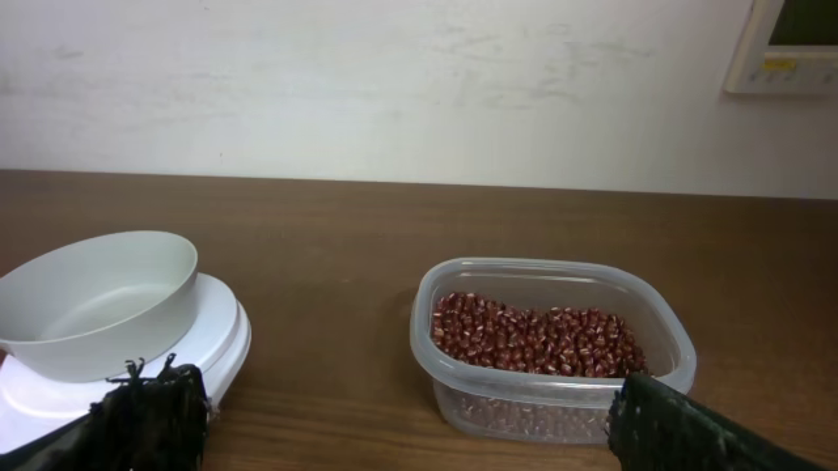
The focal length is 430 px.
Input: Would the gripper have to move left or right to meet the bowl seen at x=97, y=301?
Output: left
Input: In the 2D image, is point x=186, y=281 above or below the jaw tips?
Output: above
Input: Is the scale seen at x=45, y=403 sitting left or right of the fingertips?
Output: left
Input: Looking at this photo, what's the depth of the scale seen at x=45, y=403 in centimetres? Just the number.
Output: 25
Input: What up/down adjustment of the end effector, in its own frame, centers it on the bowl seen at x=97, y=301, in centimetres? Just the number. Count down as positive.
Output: 11
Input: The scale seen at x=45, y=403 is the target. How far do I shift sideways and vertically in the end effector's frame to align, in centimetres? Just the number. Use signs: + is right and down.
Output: [-22, 12]
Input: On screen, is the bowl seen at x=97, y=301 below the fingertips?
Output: no
